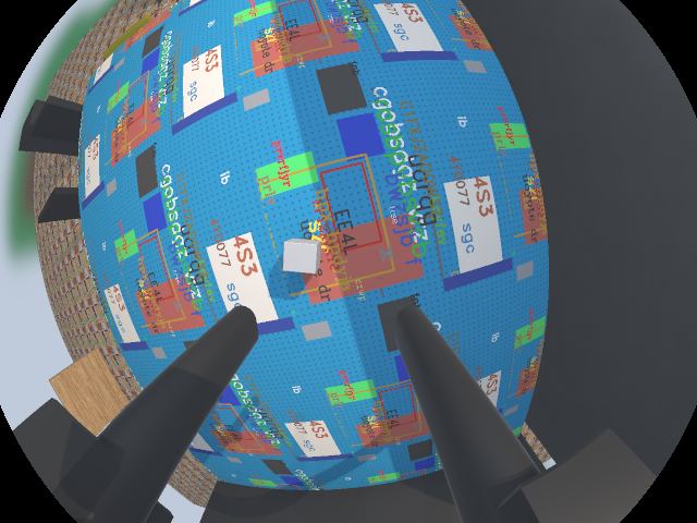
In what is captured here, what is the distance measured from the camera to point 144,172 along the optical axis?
0.32m

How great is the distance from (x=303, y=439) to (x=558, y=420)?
687 mm

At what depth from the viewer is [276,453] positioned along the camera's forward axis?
1.460ft

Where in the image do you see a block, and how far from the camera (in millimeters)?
[302, 255], 296 millimeters

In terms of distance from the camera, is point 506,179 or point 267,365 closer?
point 506,179

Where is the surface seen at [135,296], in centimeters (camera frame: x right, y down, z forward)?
(-47.1, 7.8, 36.3)

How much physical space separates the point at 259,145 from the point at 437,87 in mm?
306

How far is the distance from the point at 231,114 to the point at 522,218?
0.54m

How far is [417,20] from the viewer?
0.26 meters

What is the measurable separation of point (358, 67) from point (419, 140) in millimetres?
162

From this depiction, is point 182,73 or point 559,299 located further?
point 559,299

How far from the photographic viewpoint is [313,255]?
0.30 metres

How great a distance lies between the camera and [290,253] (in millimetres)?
295

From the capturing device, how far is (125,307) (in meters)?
0.37

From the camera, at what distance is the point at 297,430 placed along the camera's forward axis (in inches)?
16.64

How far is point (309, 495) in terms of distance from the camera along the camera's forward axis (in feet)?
1.54

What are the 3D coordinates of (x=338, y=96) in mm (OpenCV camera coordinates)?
(-16, -256, 302)
